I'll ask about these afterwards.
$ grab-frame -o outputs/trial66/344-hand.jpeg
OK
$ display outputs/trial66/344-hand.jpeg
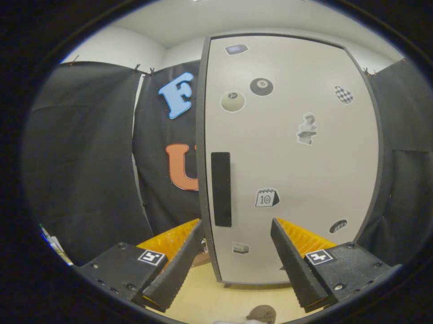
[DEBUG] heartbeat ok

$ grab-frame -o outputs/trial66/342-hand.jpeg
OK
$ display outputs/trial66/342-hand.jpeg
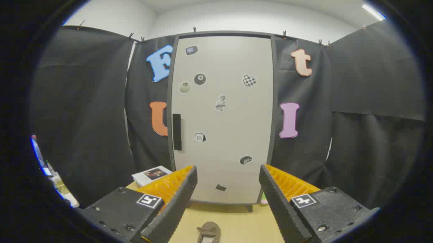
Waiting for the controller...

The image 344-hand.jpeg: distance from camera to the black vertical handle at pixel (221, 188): 25.5 centimeters
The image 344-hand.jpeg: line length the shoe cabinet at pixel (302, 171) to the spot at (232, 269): 33.1 centimeters
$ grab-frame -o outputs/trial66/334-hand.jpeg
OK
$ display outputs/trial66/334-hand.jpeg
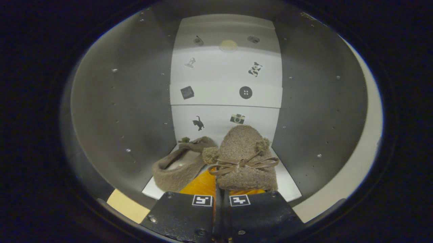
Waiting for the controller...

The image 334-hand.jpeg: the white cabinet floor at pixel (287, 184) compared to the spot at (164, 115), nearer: the white cabinet floor at pixel (287, 184)
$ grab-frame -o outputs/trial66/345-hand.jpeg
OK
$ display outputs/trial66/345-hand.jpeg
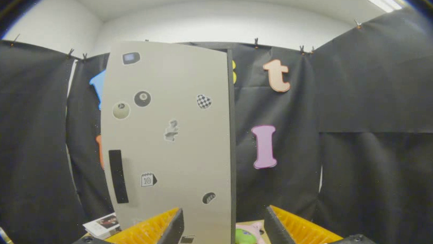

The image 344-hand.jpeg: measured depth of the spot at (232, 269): 28.7 centimeters
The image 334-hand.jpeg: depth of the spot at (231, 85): 31.4 centimeters
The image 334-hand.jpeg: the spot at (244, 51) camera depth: 27.1 centimeters
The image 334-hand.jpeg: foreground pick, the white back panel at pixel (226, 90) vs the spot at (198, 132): the white back panel at pixel (226, 90)
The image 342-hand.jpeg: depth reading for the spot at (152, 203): 6.4 centimeters
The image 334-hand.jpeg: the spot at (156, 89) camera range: 23.6 centimeters
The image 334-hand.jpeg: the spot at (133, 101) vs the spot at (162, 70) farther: the spot at (162, 70)
